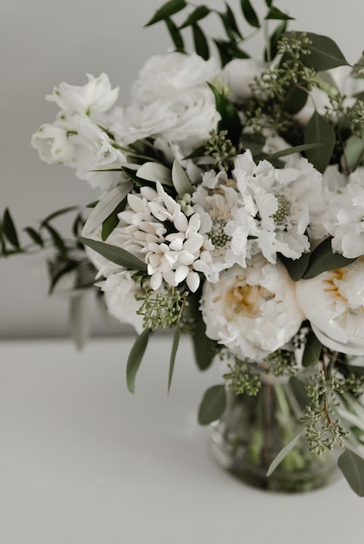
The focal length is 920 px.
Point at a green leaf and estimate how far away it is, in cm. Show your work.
Pixel: (115, 255)
Opposite edges: (78, 238), (145, 268)
Size in the image = sqrt((145 - 78)^2 + (268 - 238)^2) = 73 px
Real size: about 5.8 cm
Distance from the camera = focal length * real size / size in the image = 920 * 5.8 / 73 = 73.1 cm
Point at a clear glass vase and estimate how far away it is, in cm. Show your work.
Pixel: (267, 439)
Opposite edges: (227, 401), (320, 487)
Size in the image = sqrt((320 - 227)^2 + (487 - 401)^2) = 127 px
Real size: about 12.9 cm
Distance from the camera = focal length * real size / size in the image = 920 * 12.9 / 127 = 93.4 cm
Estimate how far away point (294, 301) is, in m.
0.77
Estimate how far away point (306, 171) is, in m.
0.74
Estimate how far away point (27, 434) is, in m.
1.00
